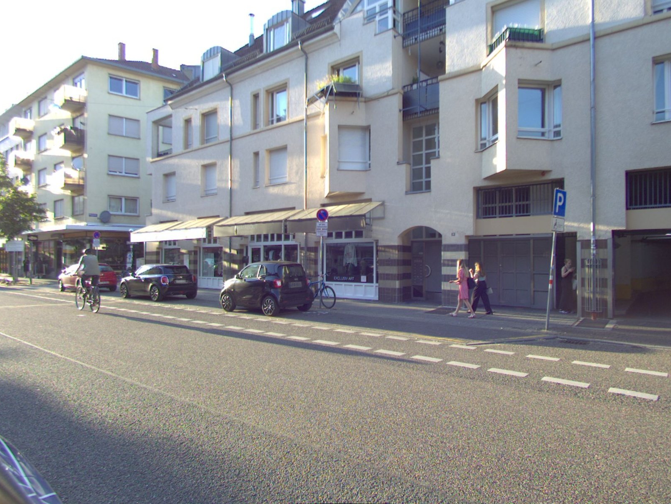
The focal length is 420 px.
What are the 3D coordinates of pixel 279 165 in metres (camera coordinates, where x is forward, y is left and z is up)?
(19.11, 2.55, 3.83)

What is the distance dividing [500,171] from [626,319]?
16.2 feet

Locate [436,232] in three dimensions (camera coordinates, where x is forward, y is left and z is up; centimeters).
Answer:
(1713, -418, 78)

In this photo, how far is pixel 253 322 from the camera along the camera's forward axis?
10.9 metres

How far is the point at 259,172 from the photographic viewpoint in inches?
772

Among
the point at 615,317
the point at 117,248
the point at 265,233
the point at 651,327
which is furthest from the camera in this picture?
the point at 117,248

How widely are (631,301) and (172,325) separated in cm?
1446

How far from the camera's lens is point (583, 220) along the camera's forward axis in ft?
36.7

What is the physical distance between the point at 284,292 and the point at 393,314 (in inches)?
130

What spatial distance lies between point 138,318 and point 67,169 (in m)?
29.5

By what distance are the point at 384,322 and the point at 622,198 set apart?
6899mm

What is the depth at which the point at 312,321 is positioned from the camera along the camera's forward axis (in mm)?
11314

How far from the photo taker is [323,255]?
17233mm

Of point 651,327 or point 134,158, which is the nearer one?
point 651,327

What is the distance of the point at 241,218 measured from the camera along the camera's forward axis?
20.3m

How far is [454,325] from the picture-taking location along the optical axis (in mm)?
10416

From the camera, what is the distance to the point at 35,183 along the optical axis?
39458 mm

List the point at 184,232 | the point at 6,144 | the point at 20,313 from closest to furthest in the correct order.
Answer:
the point at 20,313 < the point at 184,232 < the point at 6,144

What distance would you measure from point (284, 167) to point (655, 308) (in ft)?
48.5

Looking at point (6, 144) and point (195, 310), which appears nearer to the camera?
point (195, 310)

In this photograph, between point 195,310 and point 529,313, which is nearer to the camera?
point 529,313

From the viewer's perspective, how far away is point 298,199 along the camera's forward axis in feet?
58.7

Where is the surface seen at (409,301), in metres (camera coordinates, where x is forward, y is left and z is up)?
(15.73, -2.78, -1.81)
